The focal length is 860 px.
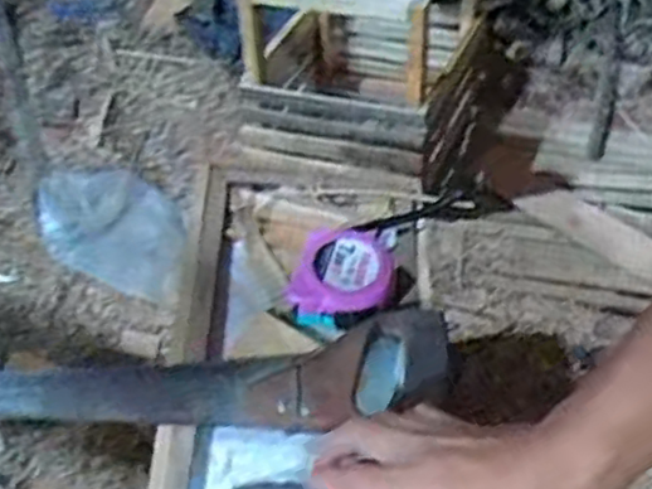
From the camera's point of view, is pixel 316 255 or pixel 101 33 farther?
pixel 101 33

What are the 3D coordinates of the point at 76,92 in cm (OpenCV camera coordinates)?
(-33.1, -19.9, 114.5)

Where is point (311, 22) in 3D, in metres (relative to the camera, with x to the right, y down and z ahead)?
(-0.019, -0.277, 1.106)

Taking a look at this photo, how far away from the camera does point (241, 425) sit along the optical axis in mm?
583

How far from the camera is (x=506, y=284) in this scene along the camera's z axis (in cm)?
99.3

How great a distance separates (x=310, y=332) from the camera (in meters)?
0.655

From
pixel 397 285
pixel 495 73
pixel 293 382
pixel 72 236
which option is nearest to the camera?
pixel 293 382

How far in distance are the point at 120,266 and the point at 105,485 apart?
0.844ft

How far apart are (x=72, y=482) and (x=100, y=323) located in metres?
0.186

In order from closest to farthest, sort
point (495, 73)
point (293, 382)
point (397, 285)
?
point (293, 382) < point (397, 285) < point (495, 73)

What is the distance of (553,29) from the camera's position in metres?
1.295

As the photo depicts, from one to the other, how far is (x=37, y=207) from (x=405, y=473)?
0.694m

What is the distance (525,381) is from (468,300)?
12.2cm

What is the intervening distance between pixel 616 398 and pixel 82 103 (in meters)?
0.904

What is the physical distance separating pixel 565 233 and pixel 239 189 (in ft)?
1.595

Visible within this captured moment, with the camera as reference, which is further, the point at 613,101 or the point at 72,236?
the point at 613,101

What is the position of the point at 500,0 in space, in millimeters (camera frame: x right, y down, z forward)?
(247, -344, 1268)

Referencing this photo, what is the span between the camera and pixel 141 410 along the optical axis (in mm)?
578

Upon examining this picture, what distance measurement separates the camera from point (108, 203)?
1007 millimetres

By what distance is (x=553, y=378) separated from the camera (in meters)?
0.898

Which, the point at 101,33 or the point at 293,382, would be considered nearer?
the point at 293,382

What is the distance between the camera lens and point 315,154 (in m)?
1.011

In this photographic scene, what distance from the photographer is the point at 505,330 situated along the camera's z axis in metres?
0.949
